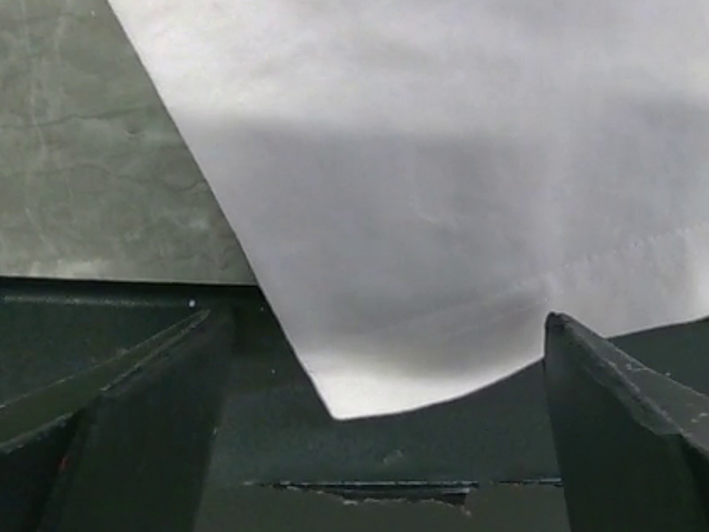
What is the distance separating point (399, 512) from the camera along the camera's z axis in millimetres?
198

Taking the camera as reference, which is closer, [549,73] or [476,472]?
[549,73]

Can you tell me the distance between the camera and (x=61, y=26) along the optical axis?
116 mm

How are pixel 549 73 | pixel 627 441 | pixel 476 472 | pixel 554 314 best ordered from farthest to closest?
pixel 476 472
pixel 554 314
pixel 549 73
pixel 627 441

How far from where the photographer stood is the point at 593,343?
11.8 cm

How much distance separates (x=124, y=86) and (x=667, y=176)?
112mm

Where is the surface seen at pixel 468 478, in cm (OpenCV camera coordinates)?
(3.3, 6.2, 19.2)

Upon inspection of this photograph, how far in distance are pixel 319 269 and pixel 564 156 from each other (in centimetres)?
5.8

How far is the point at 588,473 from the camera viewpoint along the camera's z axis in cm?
11.1

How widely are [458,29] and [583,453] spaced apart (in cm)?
7.9

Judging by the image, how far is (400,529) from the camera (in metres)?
0.204

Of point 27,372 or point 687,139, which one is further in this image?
point 27,372

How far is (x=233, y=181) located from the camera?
5.35 inches

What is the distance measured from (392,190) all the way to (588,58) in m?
0.047

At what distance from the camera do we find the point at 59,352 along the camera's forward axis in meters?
0.161

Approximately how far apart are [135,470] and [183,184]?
5.7 cm

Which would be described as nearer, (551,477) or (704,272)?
(704,272)

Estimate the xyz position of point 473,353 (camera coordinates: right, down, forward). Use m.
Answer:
(0.030, 0.022, 0.164)

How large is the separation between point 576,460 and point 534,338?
46 mm

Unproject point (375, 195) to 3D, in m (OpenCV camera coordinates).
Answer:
(0.005, -0.015, 0.139)

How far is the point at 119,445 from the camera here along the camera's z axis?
9.8 centimetres

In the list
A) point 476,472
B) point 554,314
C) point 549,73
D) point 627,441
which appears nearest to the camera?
point 627,441

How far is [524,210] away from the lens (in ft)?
0.466
